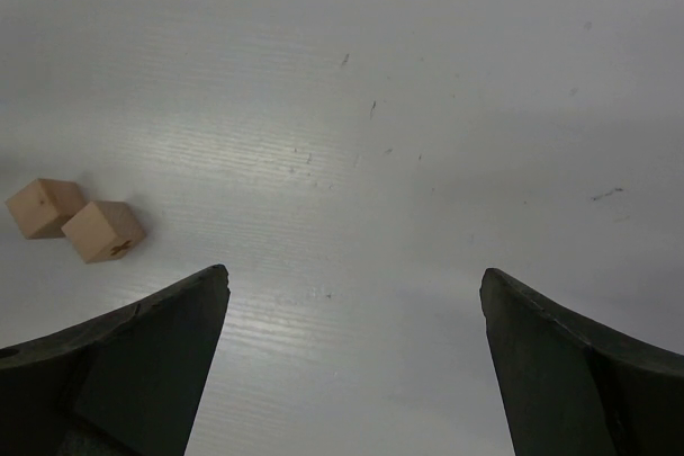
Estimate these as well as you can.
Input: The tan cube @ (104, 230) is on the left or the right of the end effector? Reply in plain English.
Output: The tan cube @ (104, 230) lies to the gripper's left.
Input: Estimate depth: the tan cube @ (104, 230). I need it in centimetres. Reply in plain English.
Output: In this image, the depth of the tan cube @ (104, 230) is roughly 27.5cm.
